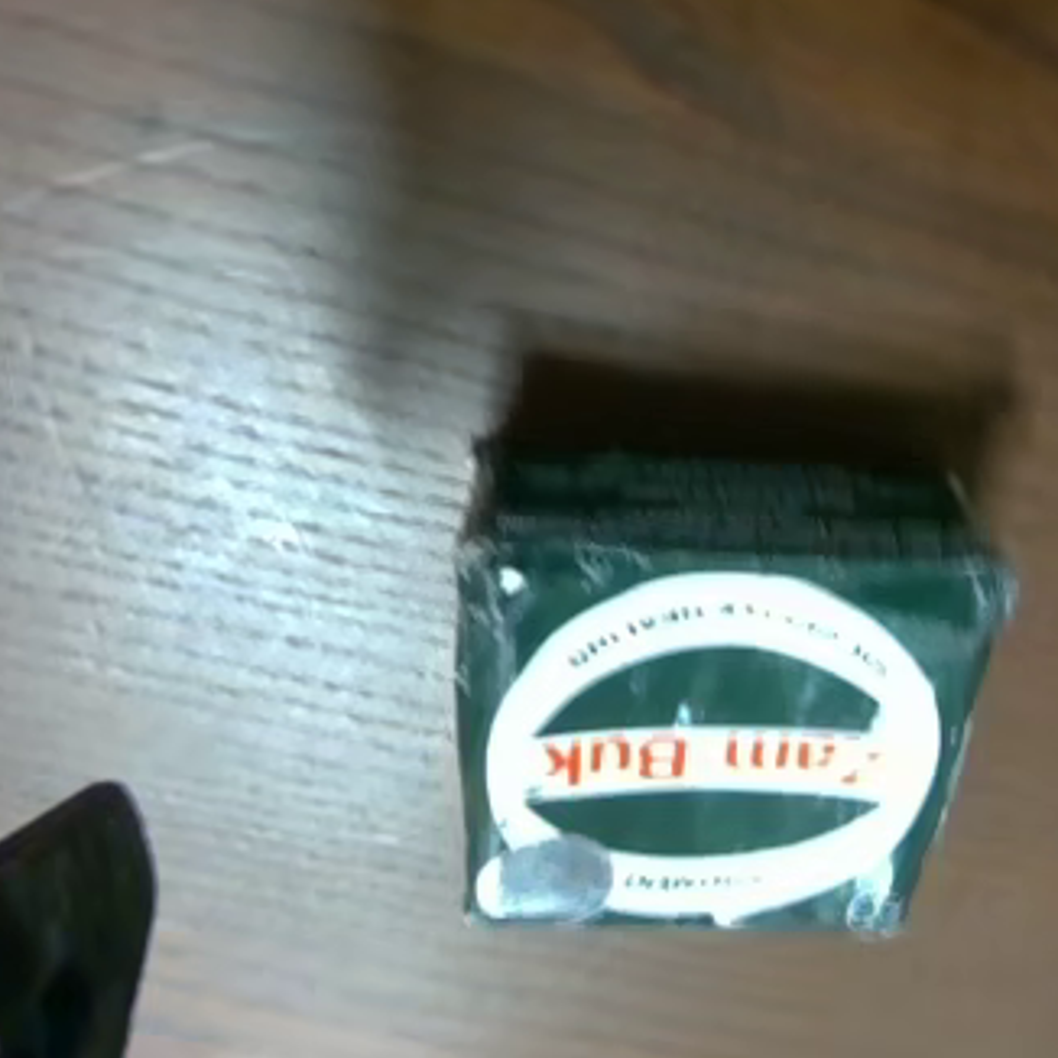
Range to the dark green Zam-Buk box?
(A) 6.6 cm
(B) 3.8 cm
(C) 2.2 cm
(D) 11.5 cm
(D) 11.5 cm
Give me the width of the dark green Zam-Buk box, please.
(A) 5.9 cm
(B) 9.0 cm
(A) 5.9 cm
